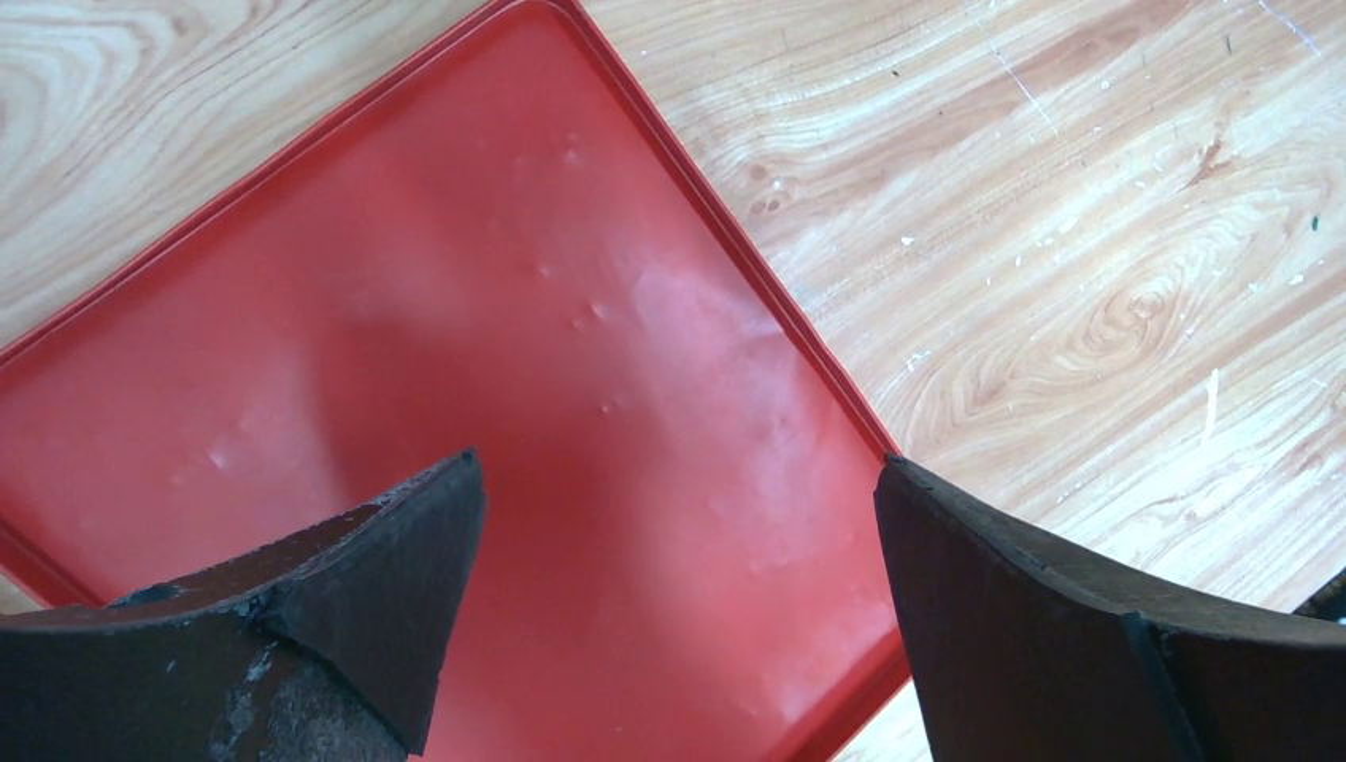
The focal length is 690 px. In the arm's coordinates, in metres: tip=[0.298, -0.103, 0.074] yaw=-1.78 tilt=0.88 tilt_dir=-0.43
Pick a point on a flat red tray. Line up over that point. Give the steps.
Flat red tray: at (478, 318)
Going straight down, the gripper lands at: (625, 435)
Offset right in the image ≈ -0.044 m
Offset up in the image ≈ 0.035 m
Image right, in the arm's axes = (cos(yaw), sin(yaw)) = (cos(-1.78), sin(-1.78)) = (-0.208, -0.978)
Image up, in the arm's axes = (-sin(yaw), cos(yaw)) = (0.978, -0.208)
Move = offset right × image right + offset up × image up = -0.044 × (-0.208, -0.978) + 0.035 × (0.978, -0.208) = (0.043, 0.036) m
Goal = tip + move = (0.298, -0.103) + (0.043, 0.036) = (0.341, -0.067) m
Distance to move = √(0.043² + 0.036²) = 0.056 m
Lined up to begin with (within 0.02 m)? 0.056 ≥ 0.02, so no
